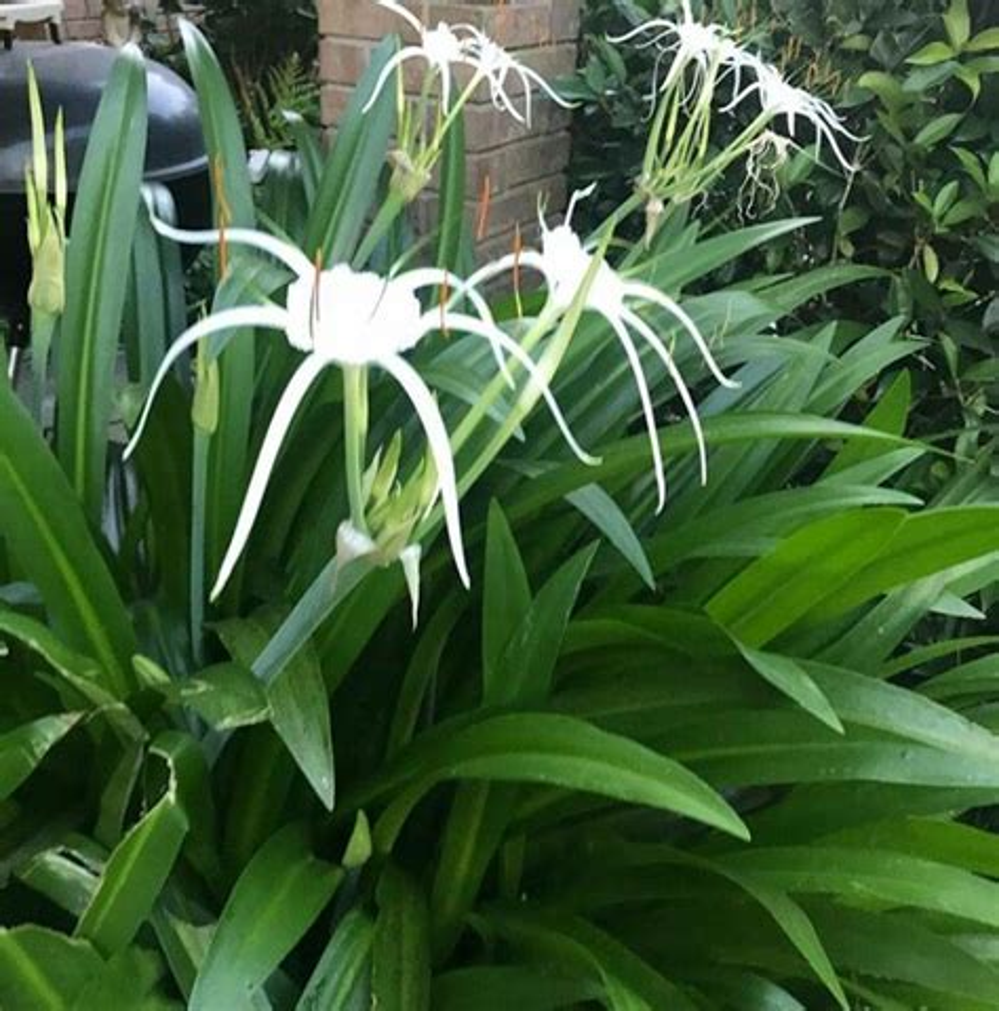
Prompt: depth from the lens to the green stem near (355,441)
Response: Relative to the camera, the green stem near (355,441) sits at a depth of 0.834 m.

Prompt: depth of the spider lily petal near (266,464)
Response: Relative to the camera, the spider lily petal near (266,464) sits at a depth of 0.783 m.

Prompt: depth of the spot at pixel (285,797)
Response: Relative to the camera, the spot at pixel (285,797) sits at a depth of 1.155 m.

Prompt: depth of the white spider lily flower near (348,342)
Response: Relative to the camera, the white spider lily flower near (348,342) sits at a depth of 0.809 m.

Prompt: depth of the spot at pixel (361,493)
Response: Relative to the camera, the spot at pixel (361,493) sits at a depth of 0.855 m.

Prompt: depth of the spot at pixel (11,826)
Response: Relative to the camera, the spot at pixel (11,826) sits at a depth of 1.122 m.

